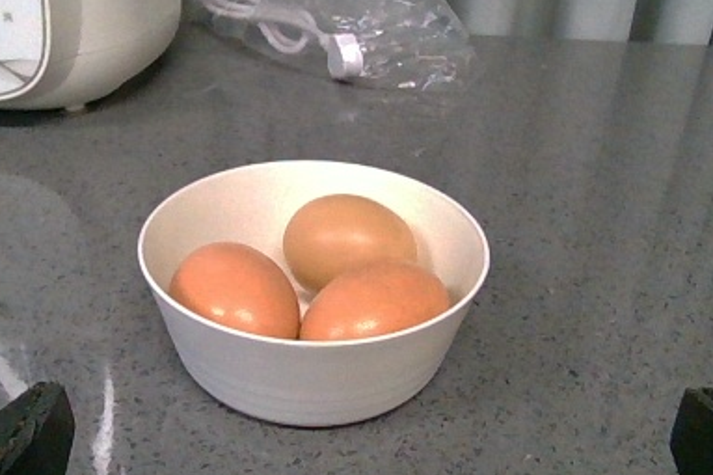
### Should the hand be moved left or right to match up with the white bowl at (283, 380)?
Left

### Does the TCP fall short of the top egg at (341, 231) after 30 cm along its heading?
Nope

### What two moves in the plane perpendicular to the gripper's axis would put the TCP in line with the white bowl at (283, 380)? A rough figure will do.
1 cm left and 7 cm down

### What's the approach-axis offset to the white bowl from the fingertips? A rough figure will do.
~9 cm

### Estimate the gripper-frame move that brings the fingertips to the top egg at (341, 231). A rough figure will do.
1 cm right, 6 cm down and 16 cm forward

